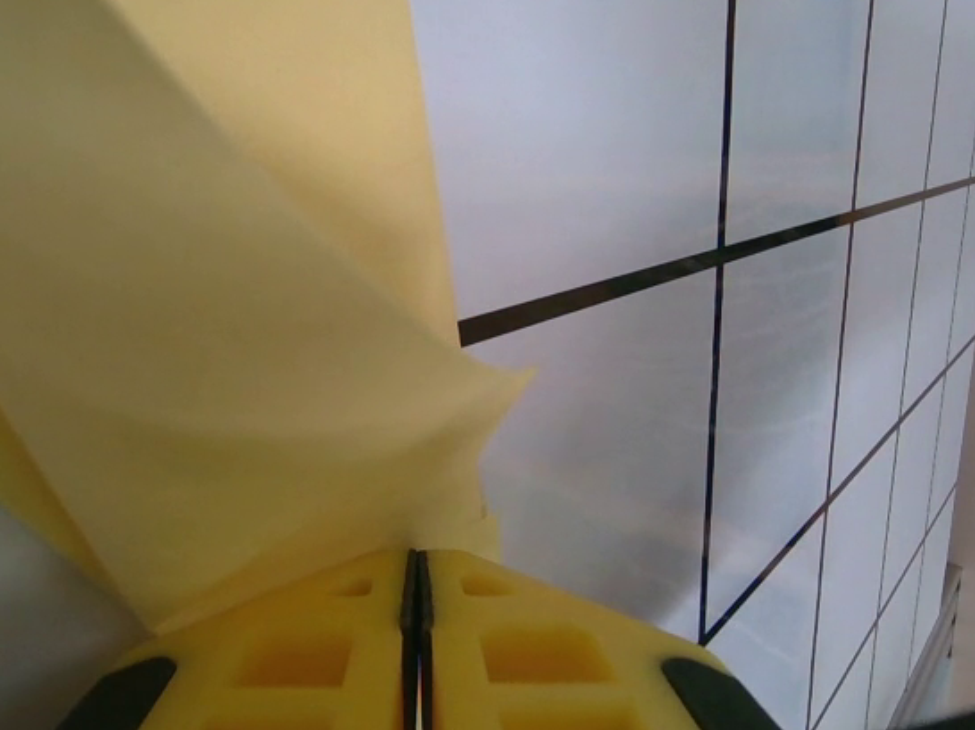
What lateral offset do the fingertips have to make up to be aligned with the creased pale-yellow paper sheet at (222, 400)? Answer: I'd say 2.0 centimeters to the left.
